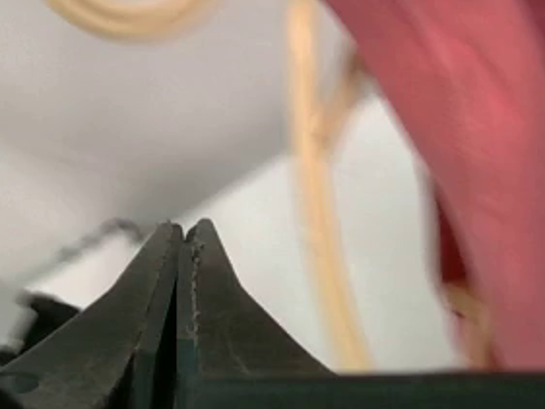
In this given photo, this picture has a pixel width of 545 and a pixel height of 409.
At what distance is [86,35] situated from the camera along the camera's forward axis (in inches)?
30.53

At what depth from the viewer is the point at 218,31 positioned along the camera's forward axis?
0.81 meters

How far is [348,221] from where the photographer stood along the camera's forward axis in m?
0.70

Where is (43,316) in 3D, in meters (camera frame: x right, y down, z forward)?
(-0.168, 0.082, 0.558)

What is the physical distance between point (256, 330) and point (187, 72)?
2.468 ft

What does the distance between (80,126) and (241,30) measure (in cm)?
20.7

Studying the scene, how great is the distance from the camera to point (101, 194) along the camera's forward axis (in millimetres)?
884

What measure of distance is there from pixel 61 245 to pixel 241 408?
91.3 centimetres

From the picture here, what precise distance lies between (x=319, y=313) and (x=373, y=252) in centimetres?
7.0

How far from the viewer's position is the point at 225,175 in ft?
2.96

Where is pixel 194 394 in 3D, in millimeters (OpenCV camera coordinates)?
(-3, 8, 35)

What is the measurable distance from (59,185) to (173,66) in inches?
7.63

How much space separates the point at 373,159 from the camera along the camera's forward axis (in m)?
0.76

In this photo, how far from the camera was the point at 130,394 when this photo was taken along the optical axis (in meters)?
0.07

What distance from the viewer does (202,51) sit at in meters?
0.81

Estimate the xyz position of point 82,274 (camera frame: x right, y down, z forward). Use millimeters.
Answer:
(-215, 78, 863)

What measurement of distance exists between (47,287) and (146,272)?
2.651ft

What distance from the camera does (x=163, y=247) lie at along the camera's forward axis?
128mm

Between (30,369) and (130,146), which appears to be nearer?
(30,369)
